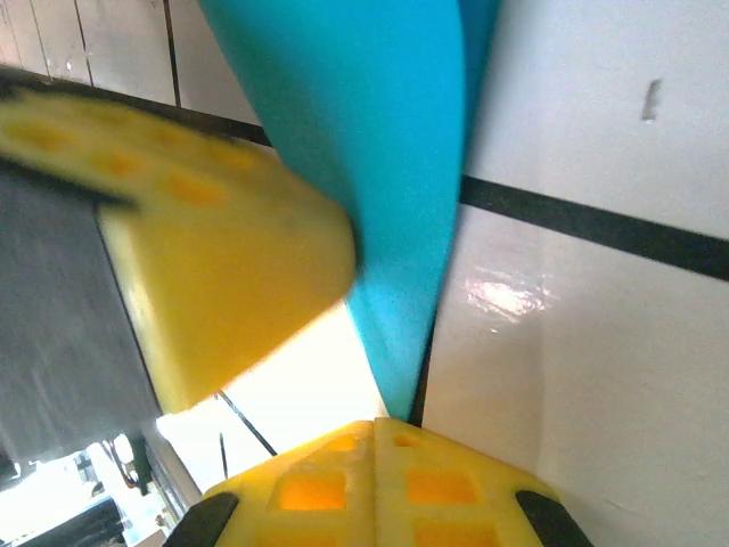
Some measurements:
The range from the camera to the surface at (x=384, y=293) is 3.2 inches.
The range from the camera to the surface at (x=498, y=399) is 2.7 inches.
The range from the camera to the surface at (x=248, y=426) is 6.2 inches.
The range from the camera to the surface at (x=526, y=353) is 2.5 inches.
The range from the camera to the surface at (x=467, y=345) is 2.8 inches.
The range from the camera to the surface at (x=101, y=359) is 2.6 inches.
